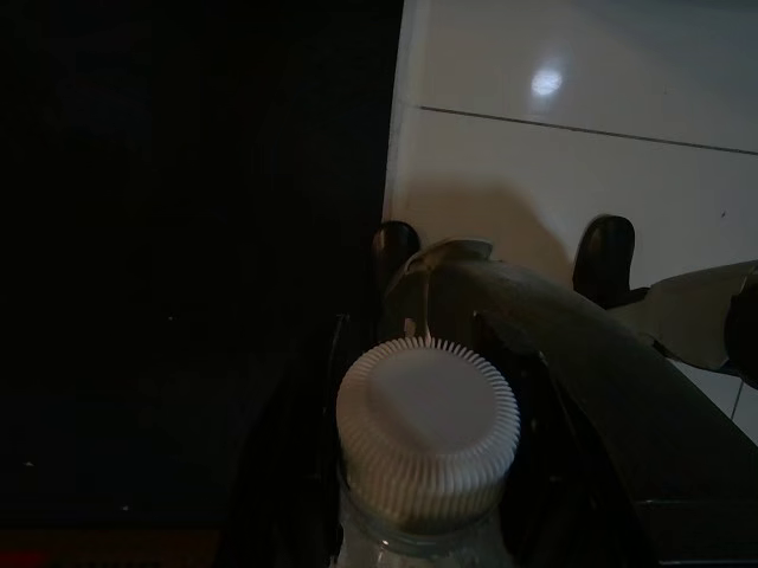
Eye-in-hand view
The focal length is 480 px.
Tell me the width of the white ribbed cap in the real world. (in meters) Roughly 0.026 m.
